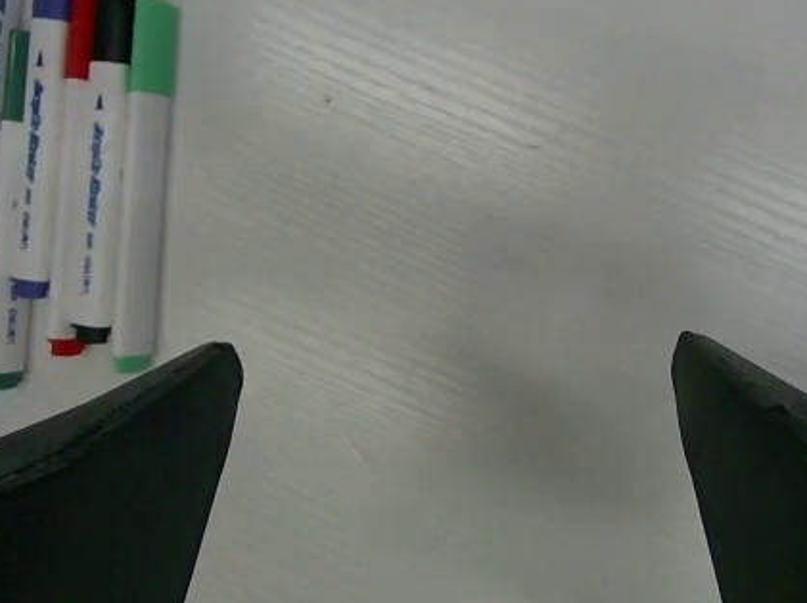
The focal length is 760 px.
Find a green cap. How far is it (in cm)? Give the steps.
Pixel: (156, 23)
Edges: (151, 93), (158, 0)
Span in the image = √((158 − 151)² + (93 − 0)²) = 93 px
Physical span ≈ 3.0 cm
Distance from the camera = focal length × physical span / span in the image = 760 × 3.0 / 93 = 24.5 cm
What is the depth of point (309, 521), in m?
0.25
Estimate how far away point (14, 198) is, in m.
0.25
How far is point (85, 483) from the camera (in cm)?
9.2
